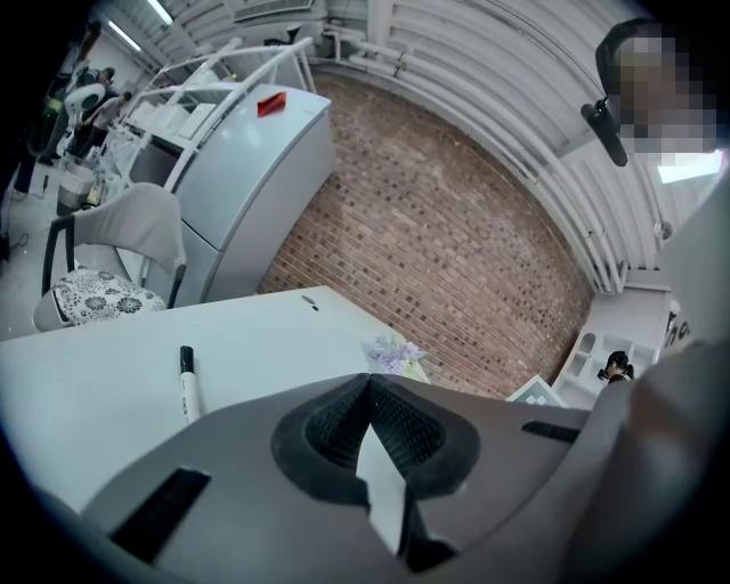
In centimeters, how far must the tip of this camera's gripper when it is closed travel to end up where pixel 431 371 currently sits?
147.6

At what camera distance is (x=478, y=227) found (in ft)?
4.045

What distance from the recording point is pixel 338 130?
113.2 cm

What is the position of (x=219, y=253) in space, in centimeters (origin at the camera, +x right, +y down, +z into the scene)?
(-66.6, -15.8, 62.7)

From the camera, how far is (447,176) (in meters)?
1.190

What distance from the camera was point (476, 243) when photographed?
1.245 metres

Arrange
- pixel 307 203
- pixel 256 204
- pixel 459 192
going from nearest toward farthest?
1. pixel 256 204
2. pixel 307 203
3. pixel 459 192

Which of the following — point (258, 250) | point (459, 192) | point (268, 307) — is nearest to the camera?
point (268, 307)

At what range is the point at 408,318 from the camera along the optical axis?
1.282 meters

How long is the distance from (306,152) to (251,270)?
763 mm

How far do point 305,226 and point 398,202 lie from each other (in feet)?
2.369

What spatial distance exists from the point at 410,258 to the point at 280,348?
3.668 feet

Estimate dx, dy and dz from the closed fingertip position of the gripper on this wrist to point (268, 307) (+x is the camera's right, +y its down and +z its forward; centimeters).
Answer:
(-25.5, -0.7, 28.4)

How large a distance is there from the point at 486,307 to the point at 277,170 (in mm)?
1716

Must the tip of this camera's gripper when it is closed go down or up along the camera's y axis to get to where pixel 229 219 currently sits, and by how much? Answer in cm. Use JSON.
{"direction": "up", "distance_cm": 35.4}

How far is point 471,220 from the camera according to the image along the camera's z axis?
4.025 ft

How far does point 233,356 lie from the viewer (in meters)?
0.201

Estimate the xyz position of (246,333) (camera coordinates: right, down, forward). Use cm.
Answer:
(-21.3, 7.9, 26.3)

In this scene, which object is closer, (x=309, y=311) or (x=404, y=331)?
(x=309, y=311)

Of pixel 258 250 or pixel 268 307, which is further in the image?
pixel 258 250

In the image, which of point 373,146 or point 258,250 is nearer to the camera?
point 258,250

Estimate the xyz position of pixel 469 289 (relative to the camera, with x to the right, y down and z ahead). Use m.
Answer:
(0.822, 0.003, 1.276)

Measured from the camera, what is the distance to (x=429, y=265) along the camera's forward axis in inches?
49.29

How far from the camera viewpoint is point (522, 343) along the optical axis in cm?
134.8

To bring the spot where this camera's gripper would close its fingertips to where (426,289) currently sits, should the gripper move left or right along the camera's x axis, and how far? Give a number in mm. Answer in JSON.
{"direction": "right", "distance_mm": 434}

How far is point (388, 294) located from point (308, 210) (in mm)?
873

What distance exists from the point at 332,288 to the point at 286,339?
36.42 inches
